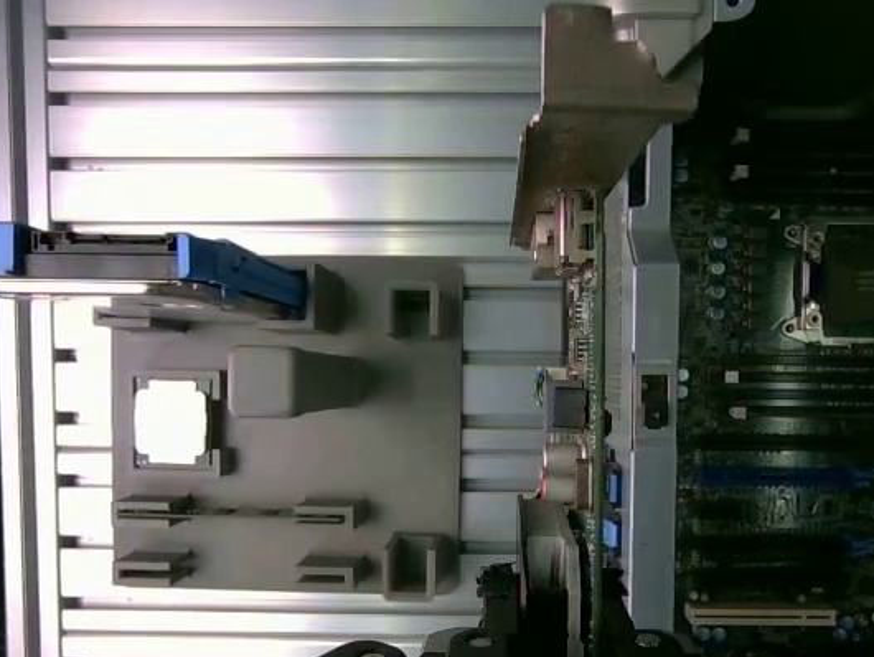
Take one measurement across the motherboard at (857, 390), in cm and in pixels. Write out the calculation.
Real size ≈ 30.6 cm
Endpoints: (857, 124), (857, 639)
Size in pixels = 639 - 124 = 515 px
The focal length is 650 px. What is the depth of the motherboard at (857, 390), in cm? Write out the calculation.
Depth = focal length · real size / size in pixels = 650 · 30.6 / 515 = 38.6 cm
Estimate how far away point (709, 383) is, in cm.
38.3
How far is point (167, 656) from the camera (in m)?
0.42
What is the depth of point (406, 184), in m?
0.40
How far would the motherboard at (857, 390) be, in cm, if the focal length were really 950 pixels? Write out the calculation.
Depth = focal length · real size / size in pixels = 950 · 30.6 / 515 = 56.4 cm
